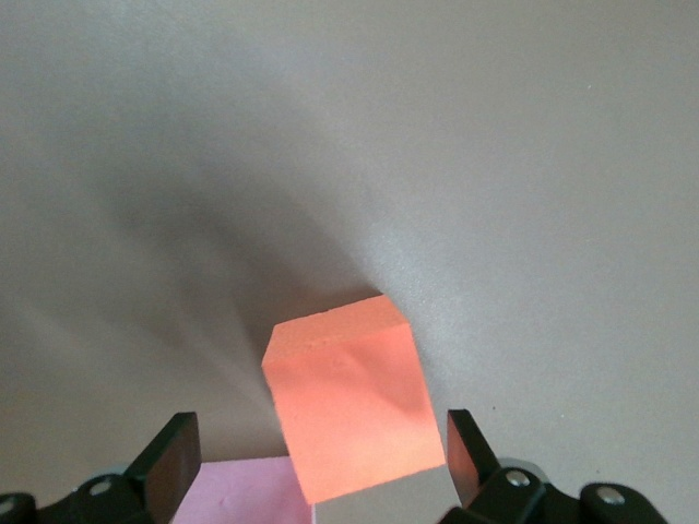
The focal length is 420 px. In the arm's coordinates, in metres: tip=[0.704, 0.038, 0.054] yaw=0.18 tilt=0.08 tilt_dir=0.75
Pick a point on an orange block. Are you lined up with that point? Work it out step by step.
Orange block: at (343, 371)
Where the gripper would land: (324, 417)
Error right in the image ≈ 0.008 m
Error up in the image ≈ 0.019 m
Image right, in the arm's axes = (cos(yaw), sin(yaw)) = (cos(0.18), sin(0.18)) = (0.984, 0.179)
Image up, in the arm's axes = (-sin(yaw), cos(yaw)) = (-0.179, 0.984)
Move = error right * image right + error up * image up = 0.008 * (0.984, 0.179) + 0.019 * (-0.179, 0.984) = (0.004, 0.020) m
Goal = tip + move = (0.704, 0.038) + (0.004, 0.020) = (0.708, 0.058) m
Length of the move = sqrt(0.004^2 + 0.020^2) = 0.02040 m
Lined up (within 0.02 m)? 0.02040 >= 0.02, so no
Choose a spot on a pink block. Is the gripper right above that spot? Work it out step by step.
Pink block: at (236, 491)
Where the gripper would land: (324, 417)
Error right in the image ≈ -0.047 m
Error up in the image ≈ -0.062 m
Image right, in the arm's axes = (cos(yaw), sin(yaw)) = (cos(0.18), sin(0.18)) = (0.984, 0.179)
Image up, in the arm's axes = (-sin(yaw), cos(yaw)) = (-0.179, 0.984)
Move = error right * image right + error up * image up = -0.047 * (0.984, 0.179) + (-0.062) * (-0.179, 0.984) = (-0.035, -0.069) m
Goal = tip + move = (0.704, 0.038) + (-0.035, -0.069) = (0.669, -0.031) m
Length of the move = sqrt((-0.035)^2 + (-0.069)^2) = 0.077 m
Lined up (within 0.02 m)? 0.077 >= 0.02, so no
